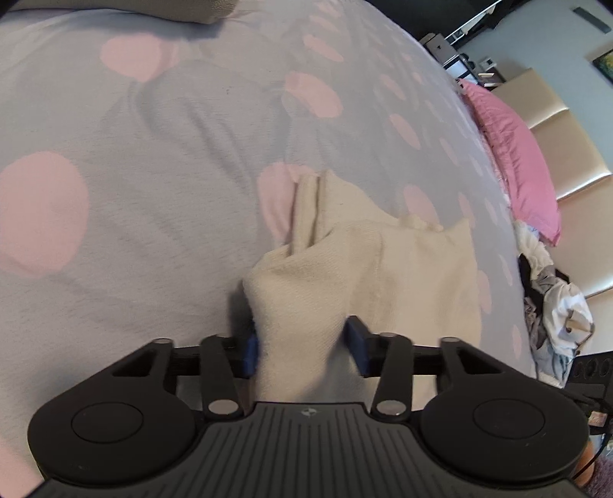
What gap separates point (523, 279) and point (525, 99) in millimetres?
1350

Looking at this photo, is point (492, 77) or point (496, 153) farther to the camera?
point (492, 77)

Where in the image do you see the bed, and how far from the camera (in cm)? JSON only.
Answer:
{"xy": [153, 172], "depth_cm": 14.3}

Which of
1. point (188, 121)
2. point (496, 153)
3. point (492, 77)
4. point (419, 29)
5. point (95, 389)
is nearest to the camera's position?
point (95, 389)

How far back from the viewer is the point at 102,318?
0.106 metres

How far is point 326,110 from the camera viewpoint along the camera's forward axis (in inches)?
10.58

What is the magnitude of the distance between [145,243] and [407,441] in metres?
0.140

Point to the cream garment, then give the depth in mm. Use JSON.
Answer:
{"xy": [367, 264], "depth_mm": 175}

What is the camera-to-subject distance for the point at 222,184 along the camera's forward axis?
0.552 feet

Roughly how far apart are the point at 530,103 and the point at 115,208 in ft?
6.206

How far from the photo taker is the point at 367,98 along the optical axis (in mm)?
350

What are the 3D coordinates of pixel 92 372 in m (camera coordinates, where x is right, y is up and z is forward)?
(-0.100, -0.054, 0.094)

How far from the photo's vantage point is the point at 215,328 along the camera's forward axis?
0.139 metres

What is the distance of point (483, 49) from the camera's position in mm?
1533

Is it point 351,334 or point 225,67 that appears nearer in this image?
point 351,334

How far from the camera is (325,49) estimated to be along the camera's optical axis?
0.343m

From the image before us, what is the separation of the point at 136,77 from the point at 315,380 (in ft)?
0.756

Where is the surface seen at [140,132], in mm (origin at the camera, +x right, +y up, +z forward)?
(-105, 77, 143)

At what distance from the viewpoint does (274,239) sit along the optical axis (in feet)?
0.586
